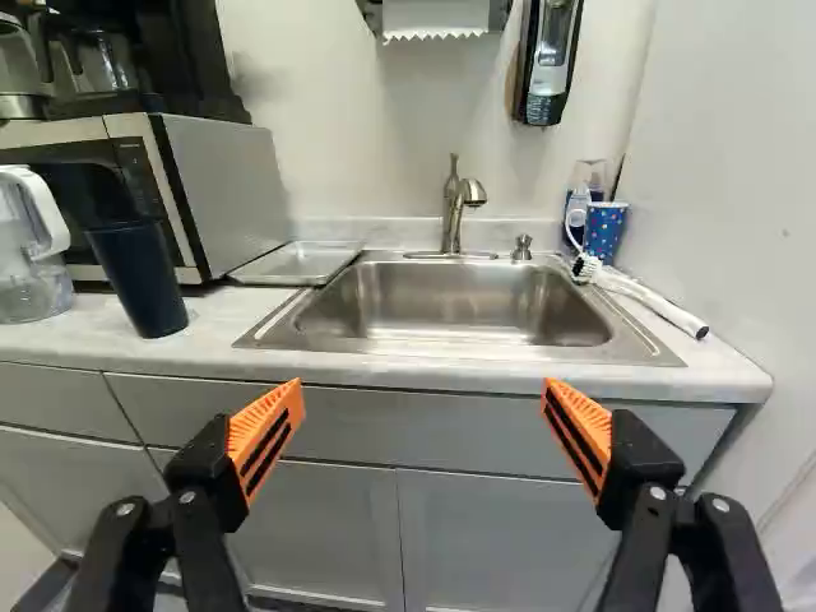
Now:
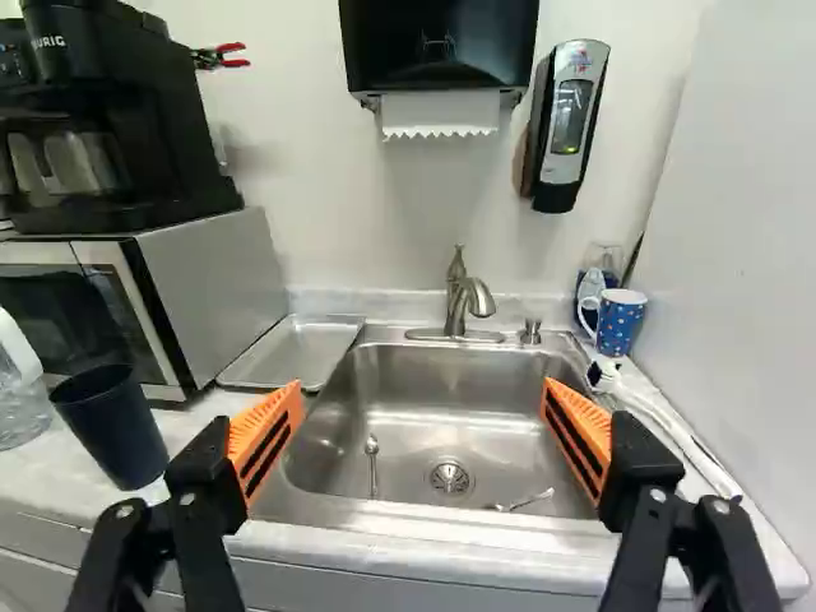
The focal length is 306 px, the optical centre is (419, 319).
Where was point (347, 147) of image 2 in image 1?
[349, 71]
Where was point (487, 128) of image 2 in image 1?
[479, 29]
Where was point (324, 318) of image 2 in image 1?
[326, 244]
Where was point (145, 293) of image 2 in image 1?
[168, 168]
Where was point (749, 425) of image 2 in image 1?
[715, 274]
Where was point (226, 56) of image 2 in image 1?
out of view
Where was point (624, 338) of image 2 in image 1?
[607, 245]
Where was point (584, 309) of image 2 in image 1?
[572, 226]
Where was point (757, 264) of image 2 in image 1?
[719, 131]
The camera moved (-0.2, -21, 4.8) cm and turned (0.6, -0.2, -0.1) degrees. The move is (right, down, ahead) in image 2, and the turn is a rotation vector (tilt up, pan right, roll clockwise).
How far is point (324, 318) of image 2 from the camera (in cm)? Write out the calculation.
Same point in image 1: (326, 244)
Lens distortion: small
Corrected for the turn = (326, 244) rotated by (-0.6, 0.2, 0.1) degrees = (328, 247)
Parallax in y = 247 − 318 = -71 px
Pixels from centre = 247 − 319 = -72 px
Depth = (focal length × move down − pixels from centre × move ahead) / parallax = (306 × (-21) − (-72) × 4.8) / (-71) = (-6426 − (-345.6)) / (-71) = -6080.4 / (-71) = 85.6 cm
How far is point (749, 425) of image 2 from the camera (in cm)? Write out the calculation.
Same point in image 1: (715, 274)
Lens distortion: too large to triangulate
Estimated depth ≈ 41.2 cm
